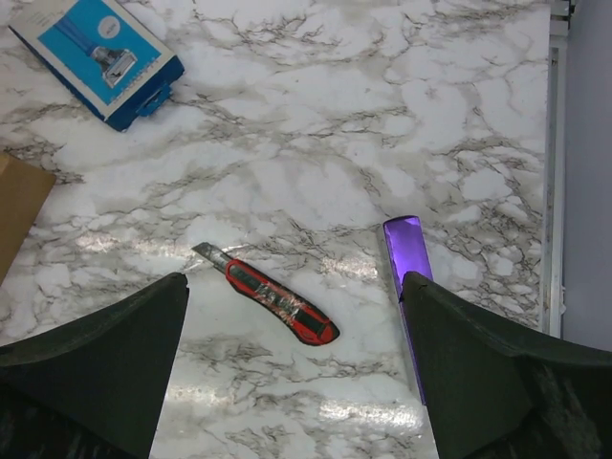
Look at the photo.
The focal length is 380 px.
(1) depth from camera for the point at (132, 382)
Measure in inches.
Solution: around 4.0 inches
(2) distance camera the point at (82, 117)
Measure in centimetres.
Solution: around 47.4 centimetres
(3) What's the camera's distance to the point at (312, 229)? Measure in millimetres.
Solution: around 446 millimetres
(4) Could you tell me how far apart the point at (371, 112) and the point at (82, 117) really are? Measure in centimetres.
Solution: around 36.6 centimetres
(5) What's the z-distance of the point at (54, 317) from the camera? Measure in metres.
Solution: around 0.437 metres
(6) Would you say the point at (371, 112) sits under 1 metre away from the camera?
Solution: yes
